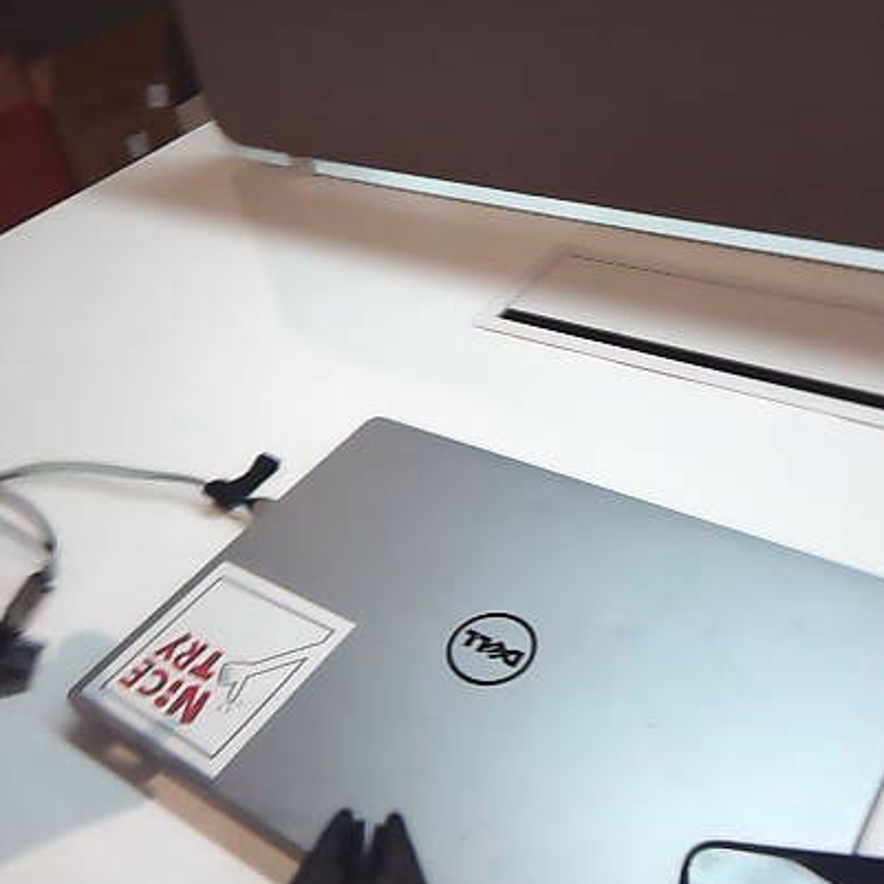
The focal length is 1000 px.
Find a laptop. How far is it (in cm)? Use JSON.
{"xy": [589, 680], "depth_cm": 41.9}
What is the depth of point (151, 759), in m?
0.447
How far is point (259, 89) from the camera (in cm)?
87.8
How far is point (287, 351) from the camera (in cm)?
69.6
